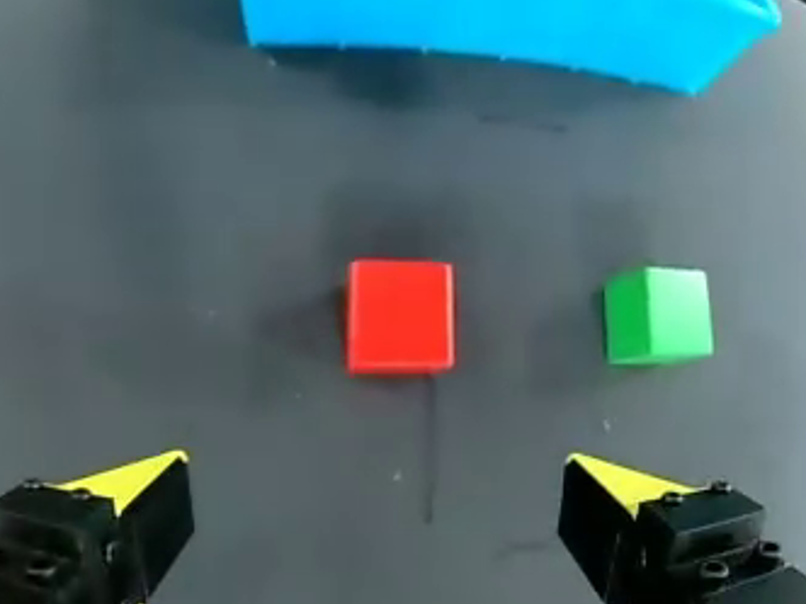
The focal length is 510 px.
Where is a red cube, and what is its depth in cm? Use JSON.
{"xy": [399, 316], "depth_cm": 14.4}
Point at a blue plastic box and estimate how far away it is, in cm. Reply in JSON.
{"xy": [477, 10], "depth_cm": 17.7}
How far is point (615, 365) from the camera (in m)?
0.17
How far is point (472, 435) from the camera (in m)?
0.16
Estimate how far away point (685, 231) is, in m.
0.20
